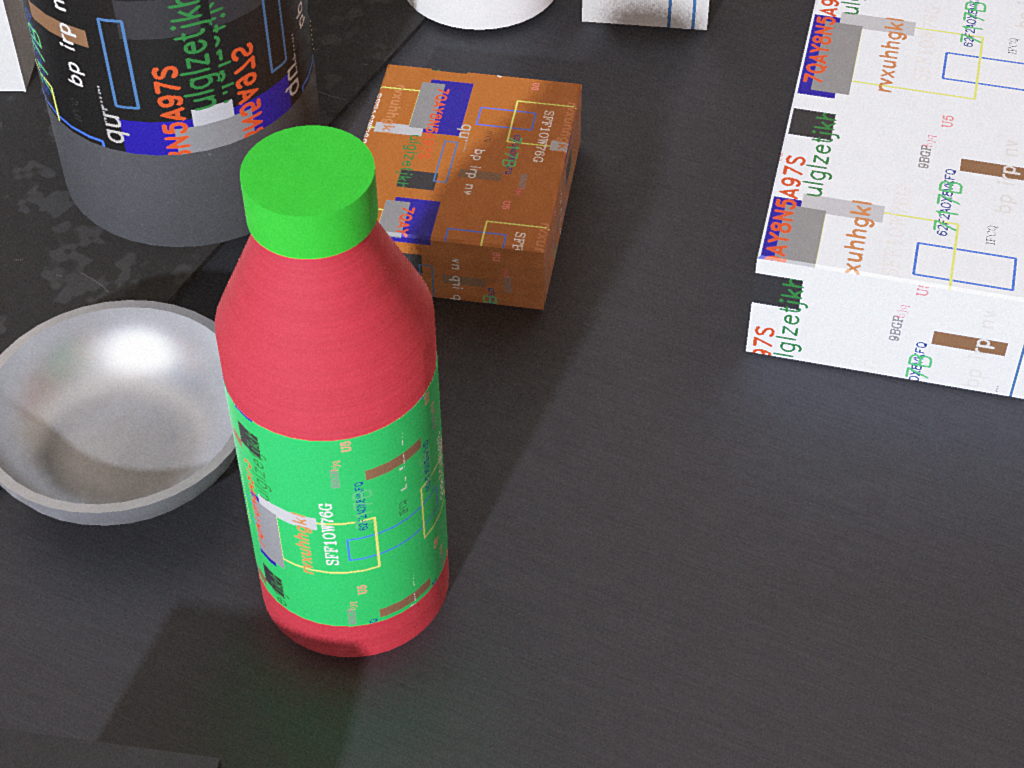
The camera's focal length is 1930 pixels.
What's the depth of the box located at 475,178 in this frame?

around 61.5 cm

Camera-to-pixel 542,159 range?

around 62.1 cm

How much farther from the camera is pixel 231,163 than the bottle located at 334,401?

around 16.2 cm

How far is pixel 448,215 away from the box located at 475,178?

around 1.9 cm

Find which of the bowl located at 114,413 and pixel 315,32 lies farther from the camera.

pixel 315,32

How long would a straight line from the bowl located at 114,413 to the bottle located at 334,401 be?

around 15.2 cm

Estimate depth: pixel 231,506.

around 56.3 cm

